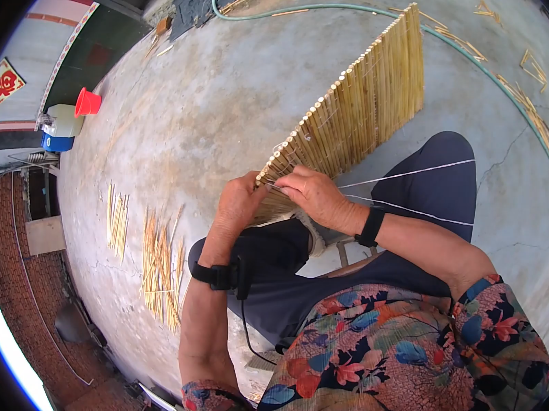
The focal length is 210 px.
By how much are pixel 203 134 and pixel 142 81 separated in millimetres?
787

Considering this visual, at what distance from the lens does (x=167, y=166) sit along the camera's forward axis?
97.8 cm

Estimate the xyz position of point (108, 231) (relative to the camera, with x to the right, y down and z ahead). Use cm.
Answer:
(-145.5, 22.6, 141.7)

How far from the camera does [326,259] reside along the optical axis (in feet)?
2.468

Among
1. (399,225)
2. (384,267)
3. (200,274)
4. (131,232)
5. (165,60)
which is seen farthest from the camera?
(131,232)

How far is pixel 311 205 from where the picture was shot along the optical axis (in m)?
0.297

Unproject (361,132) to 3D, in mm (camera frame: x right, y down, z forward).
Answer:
(219, -189, 485)

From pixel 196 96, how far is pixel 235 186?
2.605 ft

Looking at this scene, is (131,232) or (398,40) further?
(131,232)

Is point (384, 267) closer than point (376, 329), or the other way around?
point (376, 329)

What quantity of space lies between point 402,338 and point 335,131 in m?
0.384

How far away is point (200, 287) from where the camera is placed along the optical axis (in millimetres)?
269

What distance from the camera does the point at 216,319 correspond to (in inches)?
10.31

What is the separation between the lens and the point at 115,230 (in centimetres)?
136.0

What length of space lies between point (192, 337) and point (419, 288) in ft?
1.189

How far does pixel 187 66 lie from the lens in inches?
33.79

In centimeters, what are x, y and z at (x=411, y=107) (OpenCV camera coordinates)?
(43.3, -31.5, 51.6)

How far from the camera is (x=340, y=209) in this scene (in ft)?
0.939

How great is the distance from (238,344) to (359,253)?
2.731ft

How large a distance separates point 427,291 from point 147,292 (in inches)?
63.25

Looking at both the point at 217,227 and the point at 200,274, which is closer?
the point at 200,274

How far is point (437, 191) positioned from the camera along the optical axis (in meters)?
0.253

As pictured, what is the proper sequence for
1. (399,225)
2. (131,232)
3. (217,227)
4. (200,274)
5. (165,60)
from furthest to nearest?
(131,232)
(165,60)
(217,227)
(200,274)
(399,225)
